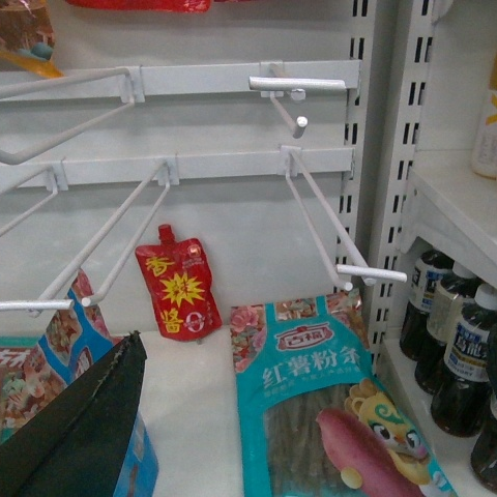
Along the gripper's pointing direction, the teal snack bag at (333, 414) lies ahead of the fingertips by 22.2 centimetres.
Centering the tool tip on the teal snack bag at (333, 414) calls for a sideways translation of 5.4 centimetres right.
